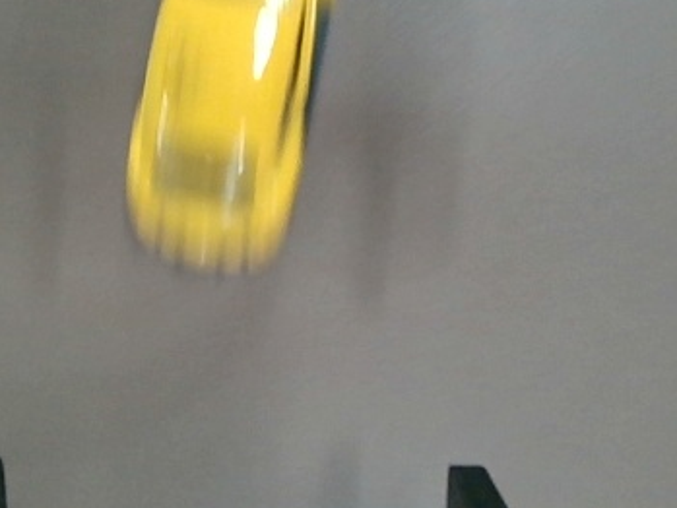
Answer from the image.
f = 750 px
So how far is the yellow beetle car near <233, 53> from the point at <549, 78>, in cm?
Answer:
roughly 10.1 cm
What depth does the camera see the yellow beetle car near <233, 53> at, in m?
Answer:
roughly 0.155 m
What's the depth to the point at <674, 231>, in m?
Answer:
roughly 0.220 m
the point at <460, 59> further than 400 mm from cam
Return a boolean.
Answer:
false
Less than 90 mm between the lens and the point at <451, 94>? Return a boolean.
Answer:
false
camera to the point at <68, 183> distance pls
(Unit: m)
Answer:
roughly 0.210 m
